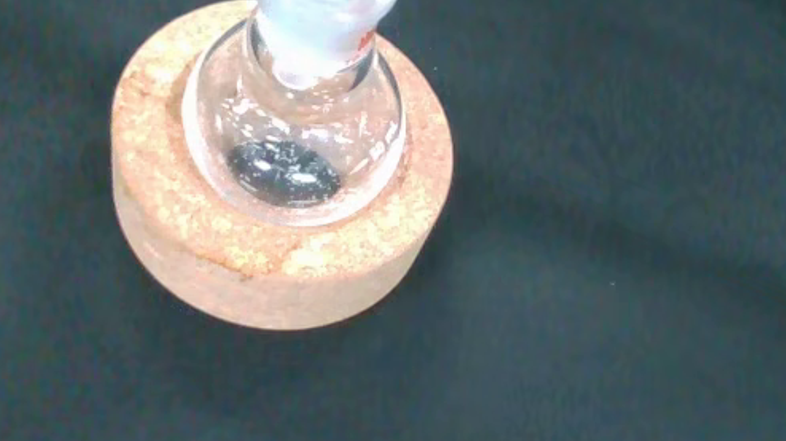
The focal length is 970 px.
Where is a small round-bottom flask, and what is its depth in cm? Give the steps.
Location: (295, 123)
Edges: (189, 82), (394, 76)
Size in the image = sqrt((394 - 189)**2 + (82 - 76)**2) = 205 px
Physical size ~ 4.6 cm
Distance from the camera = focal length * physical size / size in the image = 970 * 4.6 / 205 = 21.8 cm
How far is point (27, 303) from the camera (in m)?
0.220
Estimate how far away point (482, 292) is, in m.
0.262
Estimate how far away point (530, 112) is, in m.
0.295
